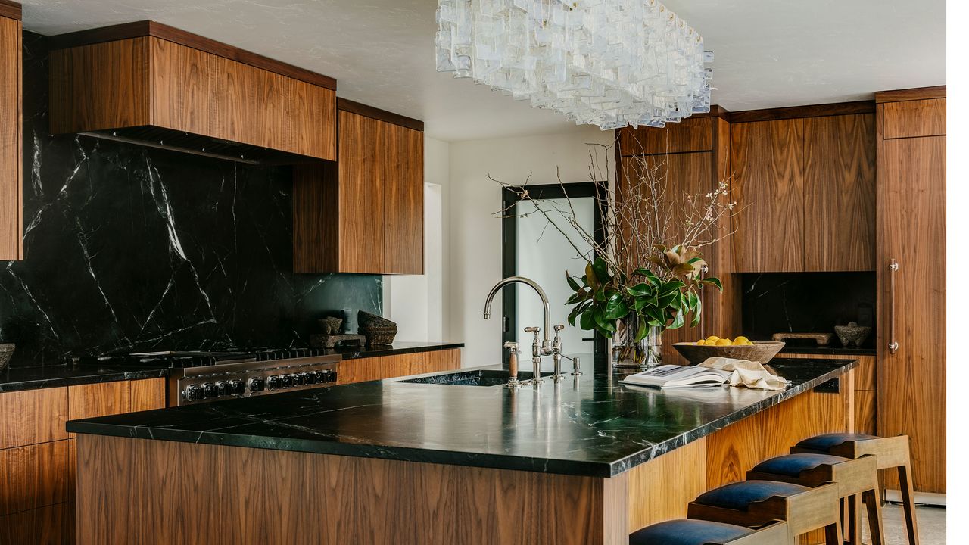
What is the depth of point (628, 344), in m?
3.76
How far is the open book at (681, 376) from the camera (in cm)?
298.4
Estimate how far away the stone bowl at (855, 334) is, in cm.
562.1
